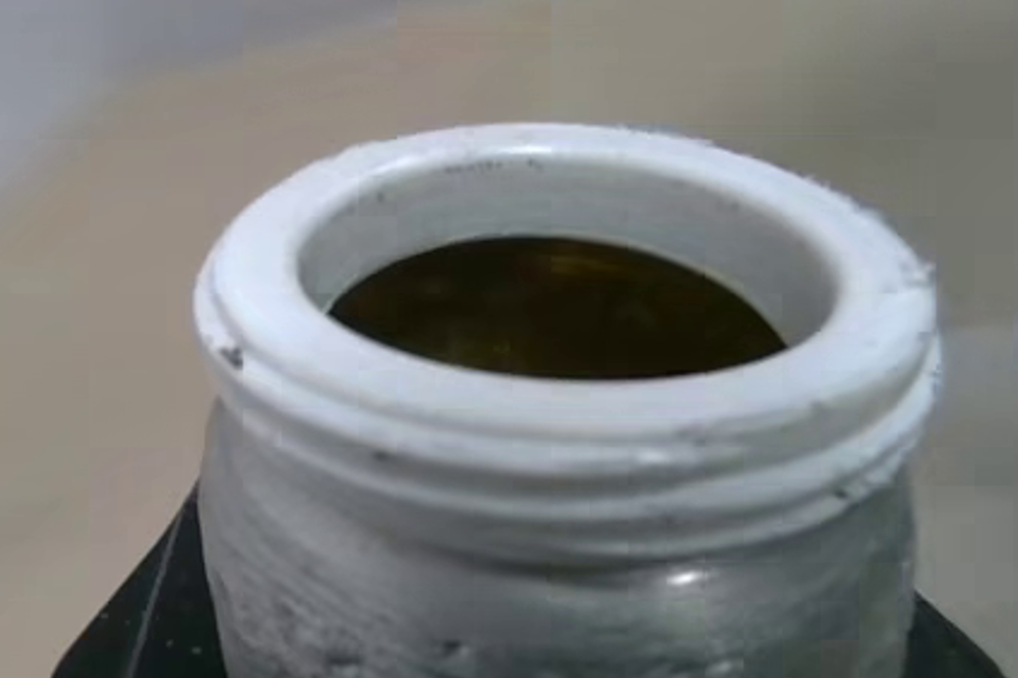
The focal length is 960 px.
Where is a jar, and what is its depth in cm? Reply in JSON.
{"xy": [586, 623], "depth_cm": 5.1}
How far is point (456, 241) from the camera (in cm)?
6.9
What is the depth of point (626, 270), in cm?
6.9
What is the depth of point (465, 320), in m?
0.073
